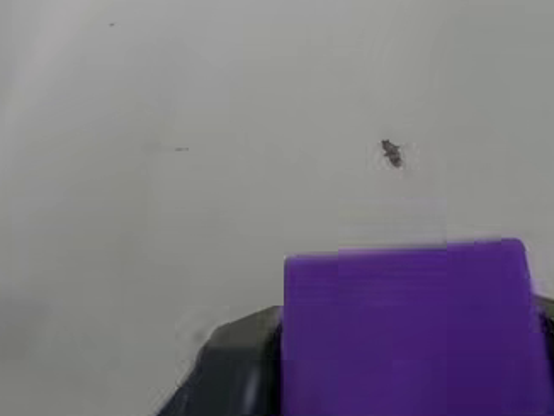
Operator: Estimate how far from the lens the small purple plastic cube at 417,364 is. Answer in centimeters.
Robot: Approx. 7.2 cm
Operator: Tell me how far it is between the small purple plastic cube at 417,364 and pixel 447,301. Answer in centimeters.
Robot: Approx. 0.9 cm
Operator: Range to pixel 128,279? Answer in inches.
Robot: Approx. 4.8 in
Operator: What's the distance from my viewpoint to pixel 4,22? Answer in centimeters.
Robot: Approx. 18.2 cm
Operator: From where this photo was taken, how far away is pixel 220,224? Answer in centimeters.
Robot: Approx. 12.5 cm
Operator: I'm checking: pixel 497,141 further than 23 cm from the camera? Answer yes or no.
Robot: No
